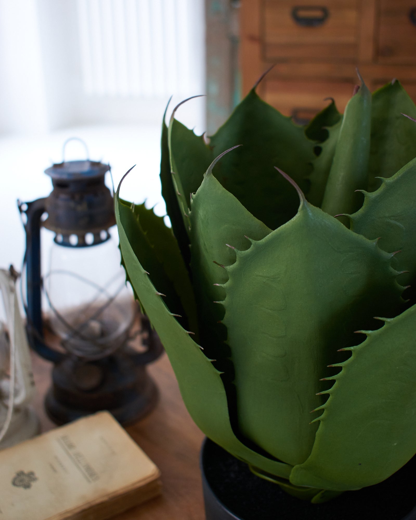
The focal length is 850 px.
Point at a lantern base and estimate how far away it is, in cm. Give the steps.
Location: (101, 389)
Opposite edges: (47, 392), (156, 387)
Apparent span = √((156 − 47)² + (392 − 387)²) = 109 px
Physical span ≈ 10.6 cm
Distance from the camera = focal length × physical span / apparent span = 850 × 10.6 / 109 = 82.7 cm
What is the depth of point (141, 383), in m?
0.833
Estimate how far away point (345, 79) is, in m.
1.654
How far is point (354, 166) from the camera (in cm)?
55.5
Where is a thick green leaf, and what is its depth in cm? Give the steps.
Location: (187, 356)
Opposite edges: (115, 200), (283, 477)
Apparent span = √((283 − 115)² + (477 − 200)²) = 324 px
Physical span ≈ 20.7 cm
Distance from the camera = focal length × physical span / apparent span = 850 × 20.7 / 324 = 54.3 cm
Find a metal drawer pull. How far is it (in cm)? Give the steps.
Location: (310, 15)
Opposite edges: (291, 15), (328, 15)
Apparent span = 328 − 291 = 37 px
Physical span ≈ 7.2 cm
Distance from the camera = focal length × physical span / apparent span = 850 × 7.2 / 37 = 165.4 cm
